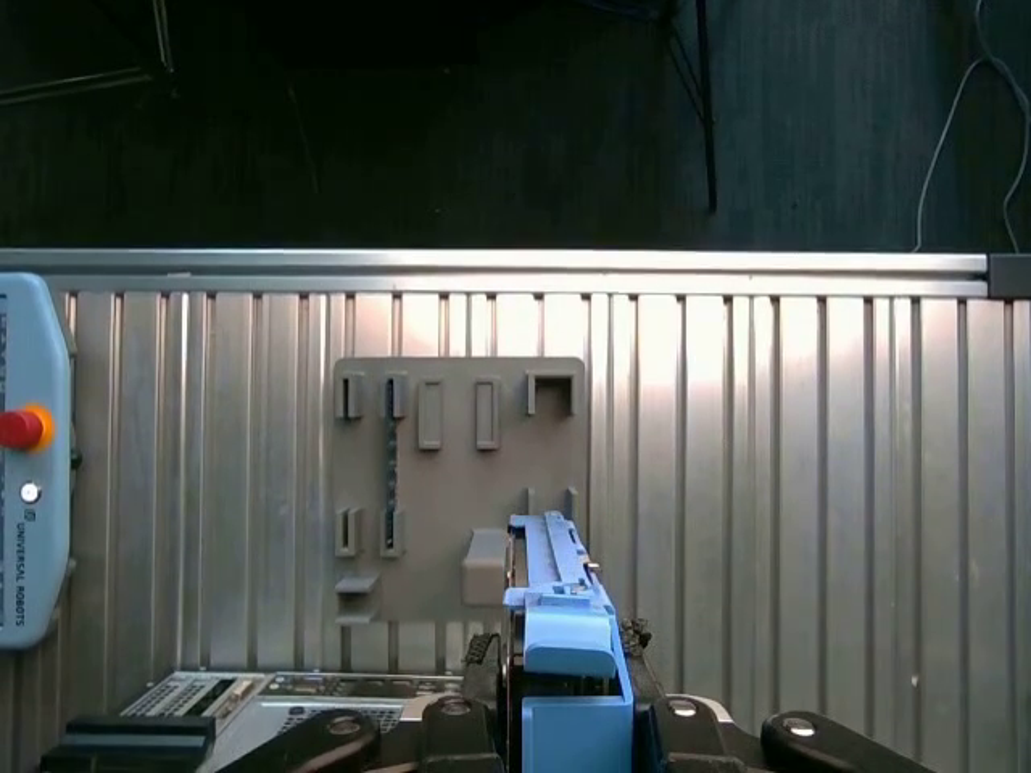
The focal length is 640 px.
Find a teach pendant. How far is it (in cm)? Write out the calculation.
Pixel: (24, 516)
Opposite edges: (36, 276), (36, 643)
Span in the image = 643 - 276 = 367 px
True span ≈ 28.6 cm
Distance from the camera = focal length * true span / span in the image = 640 * 28.6 / 367 = 49.9 cm
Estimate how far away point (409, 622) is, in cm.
52.5
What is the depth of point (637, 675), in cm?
13.2
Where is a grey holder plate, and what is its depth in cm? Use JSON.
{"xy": [459, 419], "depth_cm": 52.0}
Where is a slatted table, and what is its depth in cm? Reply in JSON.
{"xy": [806, 485], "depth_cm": 53.1}
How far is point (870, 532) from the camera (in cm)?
53.1
